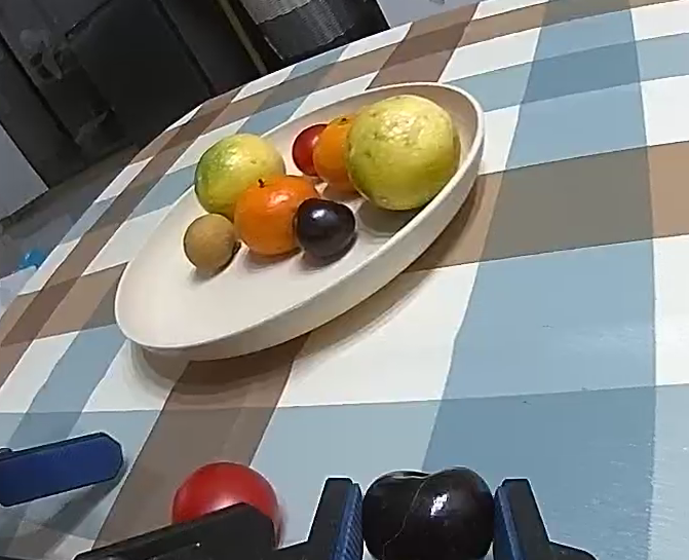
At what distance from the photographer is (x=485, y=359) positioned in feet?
0.638

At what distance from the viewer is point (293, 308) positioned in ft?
0.722

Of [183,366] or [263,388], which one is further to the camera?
[183,366]

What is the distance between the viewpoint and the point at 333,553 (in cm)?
9.7

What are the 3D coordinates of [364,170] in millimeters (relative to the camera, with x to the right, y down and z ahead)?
(8, -45, 258)

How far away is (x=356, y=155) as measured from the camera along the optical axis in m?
0.260

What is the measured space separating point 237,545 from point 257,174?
217 millimetres

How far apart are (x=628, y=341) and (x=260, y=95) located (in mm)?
496

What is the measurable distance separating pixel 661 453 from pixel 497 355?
0.214ft

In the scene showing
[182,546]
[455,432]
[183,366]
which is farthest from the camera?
[183,366]

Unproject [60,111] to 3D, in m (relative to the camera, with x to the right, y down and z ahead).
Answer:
(-1.472, -0.883, 2.938)

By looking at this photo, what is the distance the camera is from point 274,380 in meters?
0.239

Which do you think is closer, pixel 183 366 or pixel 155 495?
pixel 155 495

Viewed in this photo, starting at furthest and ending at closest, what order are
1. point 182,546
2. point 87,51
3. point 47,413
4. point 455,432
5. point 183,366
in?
point 87,51, point 47,413, point 183,366, point 455,432, point 182,546

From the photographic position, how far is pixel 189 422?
24.5 centimetres

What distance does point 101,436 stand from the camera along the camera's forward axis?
0.231 metres

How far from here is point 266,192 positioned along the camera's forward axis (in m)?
0.290

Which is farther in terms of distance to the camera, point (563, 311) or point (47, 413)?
point (47, 413)

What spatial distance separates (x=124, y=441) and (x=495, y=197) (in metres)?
0.192

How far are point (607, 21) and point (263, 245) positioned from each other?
0.899 ft

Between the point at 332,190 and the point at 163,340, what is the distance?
118 millimetres

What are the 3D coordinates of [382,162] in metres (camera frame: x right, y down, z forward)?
(0.015, -0.047, 0.253)

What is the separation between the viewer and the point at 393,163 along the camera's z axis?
0.252 meters
